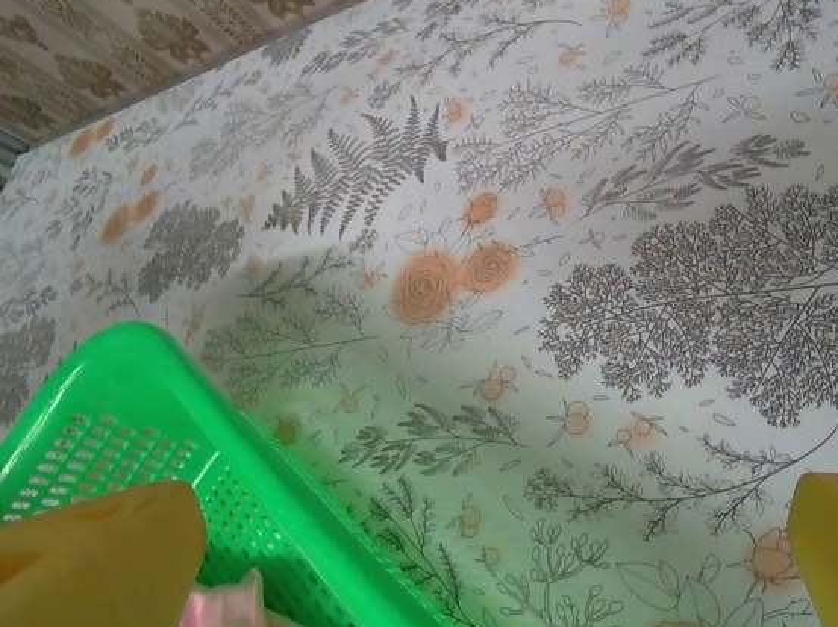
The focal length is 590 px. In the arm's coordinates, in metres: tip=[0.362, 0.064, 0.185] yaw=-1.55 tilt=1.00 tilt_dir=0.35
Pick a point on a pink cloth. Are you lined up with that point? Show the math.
Pink cloth: at (223, 614)
Where the gripper would land if lowered straight down: (697, 548)
Offset right in the picture ≈ -0.222 m
Offset up in the picture ≈ -0.021 m
Picture right, in the arm's axes = (cos(yaw), sin(yaw)) = (cos(-1.55), sin(-1.55)) = (0.021, -1.000)
Picture up, in the arm's axes = (-sin(yaw), cos(yaw)) = (1.000, 0.021)
Move = offset right * picture right + offset up * picture up = -0.222 * (0.021, -1.000) + (-0.021) * (1.000, 0.021) = (-0.026, 0.222) m
New position = tip + move = (0.362, 0.064) + (-0.026, 0.222) = (0.336, 0.286) m
Length of the move = sqrt((-0.026)^2 + 0.222^2) = 0.224 m
Lined up (within 0.02 m)? 0.224 >= 0.02, so no
